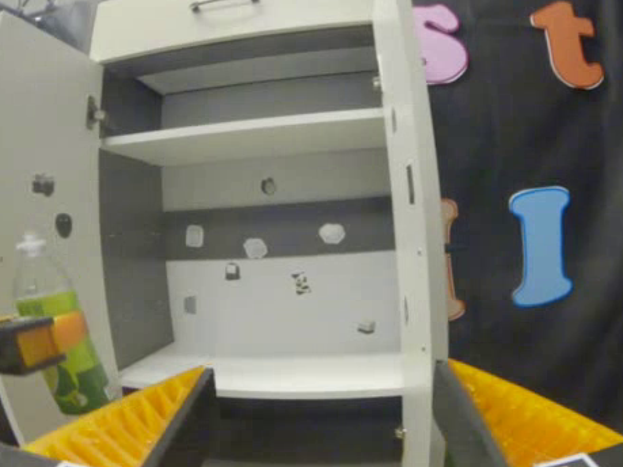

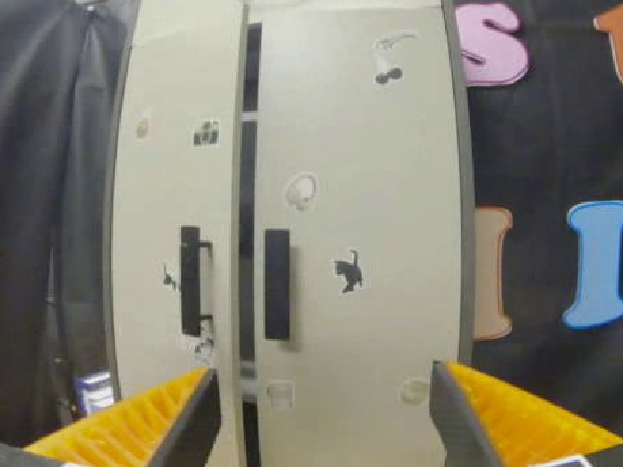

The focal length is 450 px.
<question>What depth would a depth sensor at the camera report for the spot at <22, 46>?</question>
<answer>about 839 mm</answer>
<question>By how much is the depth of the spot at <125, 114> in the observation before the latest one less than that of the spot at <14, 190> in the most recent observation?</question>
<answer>169 mm</answer>
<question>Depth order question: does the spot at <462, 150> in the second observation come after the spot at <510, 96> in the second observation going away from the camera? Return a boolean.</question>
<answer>false</answer>
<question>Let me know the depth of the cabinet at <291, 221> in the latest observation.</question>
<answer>about 549 mm</answer>
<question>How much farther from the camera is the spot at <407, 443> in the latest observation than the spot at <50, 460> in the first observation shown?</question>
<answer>438 mm</answer>
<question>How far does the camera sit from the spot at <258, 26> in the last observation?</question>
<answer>about 588 mm</answer>
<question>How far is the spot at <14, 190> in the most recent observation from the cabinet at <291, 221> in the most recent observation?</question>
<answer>about 806 mm</answer>
